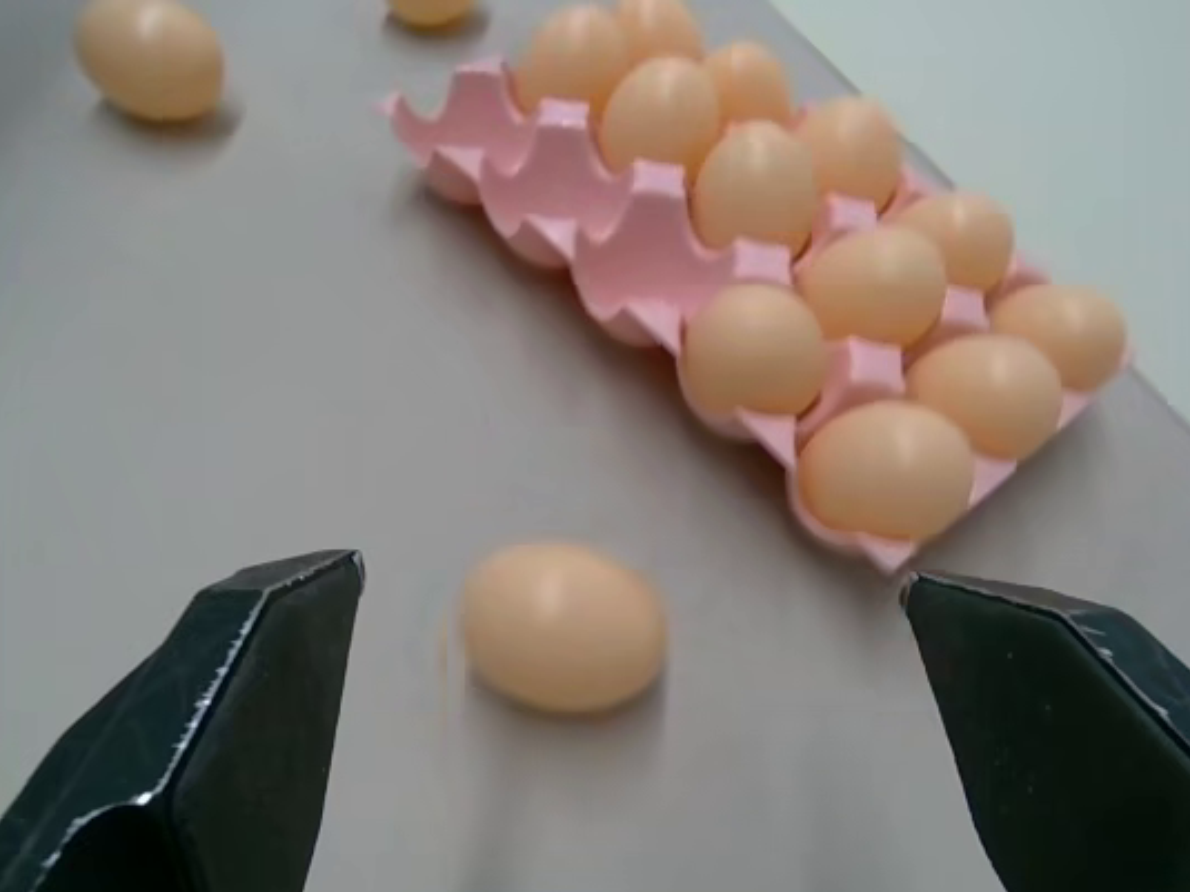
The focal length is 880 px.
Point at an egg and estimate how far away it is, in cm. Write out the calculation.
Position in the image: (561, 623)
Endpoints: (461, 629), (666, 629)
Apparent size = 666 − 461 = 205 px
True size ≈ 4.6 cm
Depth = focal length × true size ÷ apparent size = 880 × 4.6 ÷ 205 = 19.7 cm
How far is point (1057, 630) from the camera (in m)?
0.07
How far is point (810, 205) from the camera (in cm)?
27.8
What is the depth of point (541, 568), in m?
0.20
